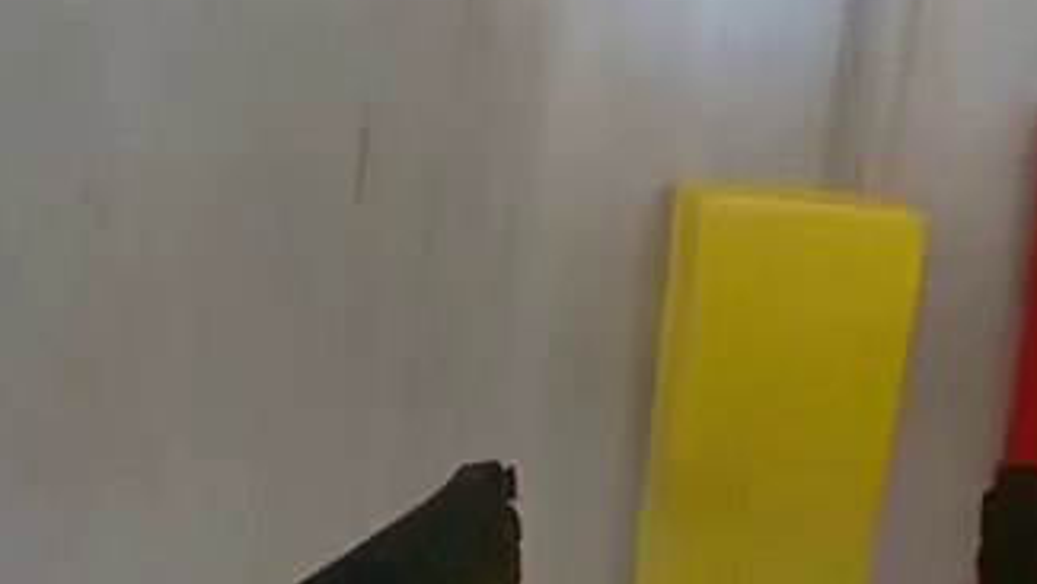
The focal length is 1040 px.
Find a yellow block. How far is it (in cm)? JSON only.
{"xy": [770, 496], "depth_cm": 11.5}
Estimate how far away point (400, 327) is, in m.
0.121
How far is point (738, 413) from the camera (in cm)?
11.3
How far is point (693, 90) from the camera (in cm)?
11.9
